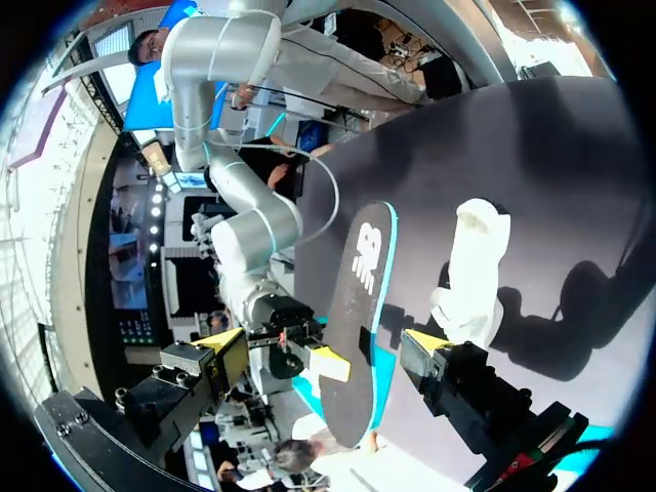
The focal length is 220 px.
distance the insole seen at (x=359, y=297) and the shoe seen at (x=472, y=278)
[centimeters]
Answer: about 22.8 cm
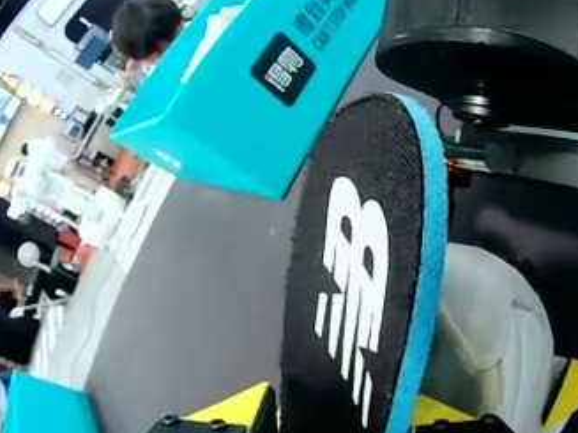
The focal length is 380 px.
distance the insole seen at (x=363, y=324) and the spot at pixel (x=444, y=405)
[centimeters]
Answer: about 4.2 cm
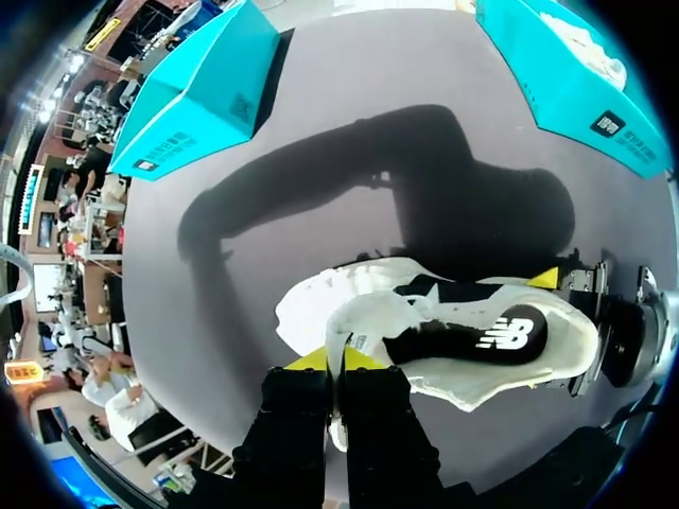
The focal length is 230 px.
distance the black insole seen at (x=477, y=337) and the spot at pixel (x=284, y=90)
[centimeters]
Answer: about 41.2 cm
